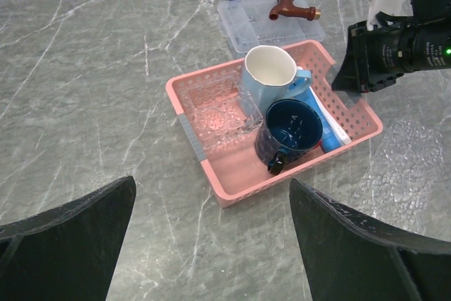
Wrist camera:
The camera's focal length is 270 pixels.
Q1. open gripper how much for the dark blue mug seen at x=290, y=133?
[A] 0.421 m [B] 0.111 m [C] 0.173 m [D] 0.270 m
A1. B

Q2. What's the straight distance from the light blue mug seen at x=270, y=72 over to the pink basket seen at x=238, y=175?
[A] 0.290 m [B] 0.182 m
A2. B

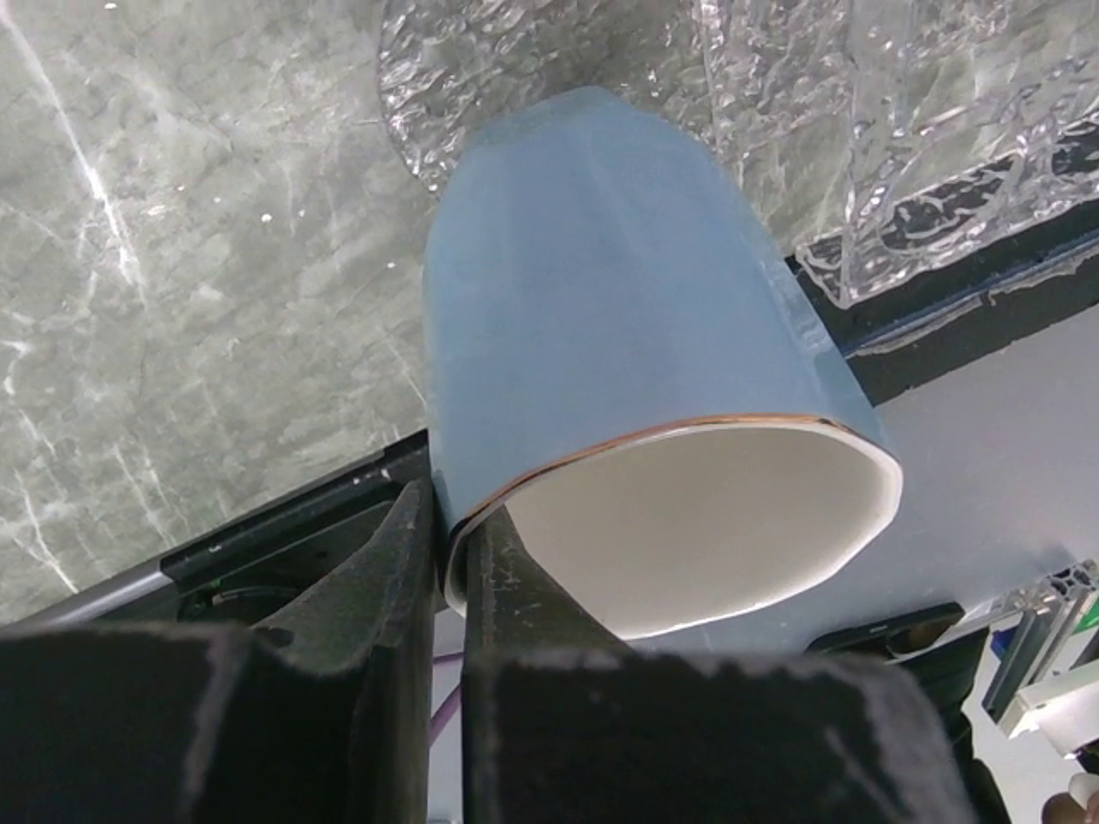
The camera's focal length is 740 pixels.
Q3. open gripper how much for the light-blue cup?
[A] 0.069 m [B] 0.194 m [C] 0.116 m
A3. A

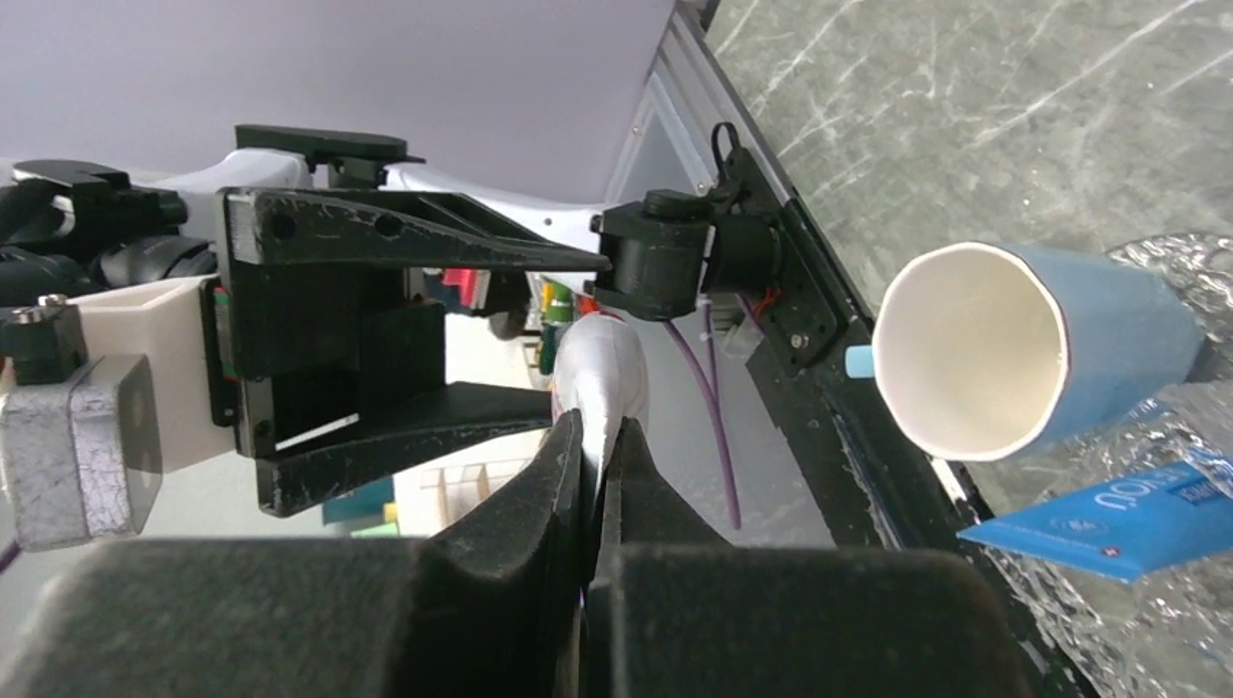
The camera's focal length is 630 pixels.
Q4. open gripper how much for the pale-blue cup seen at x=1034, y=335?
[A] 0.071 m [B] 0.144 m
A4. A

